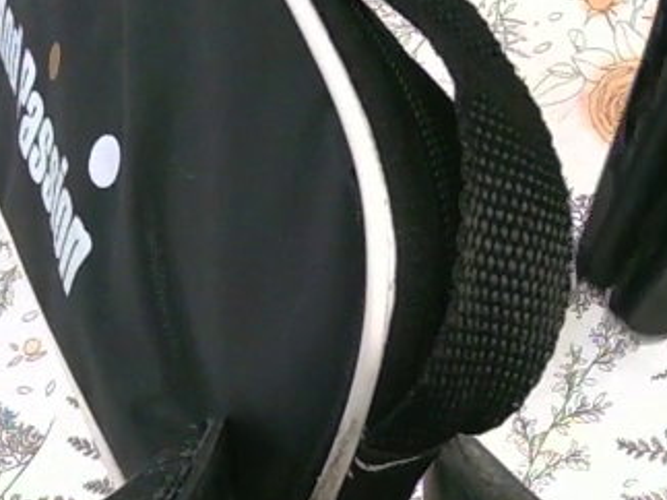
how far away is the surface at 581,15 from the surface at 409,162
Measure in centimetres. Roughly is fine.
30 cm
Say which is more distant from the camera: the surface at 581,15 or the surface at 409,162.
The surface at 581,15
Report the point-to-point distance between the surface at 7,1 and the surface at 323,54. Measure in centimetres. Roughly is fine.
15 cm
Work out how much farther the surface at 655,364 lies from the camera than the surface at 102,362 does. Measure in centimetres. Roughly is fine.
16 cm
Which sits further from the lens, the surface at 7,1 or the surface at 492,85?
The surface at 7,1
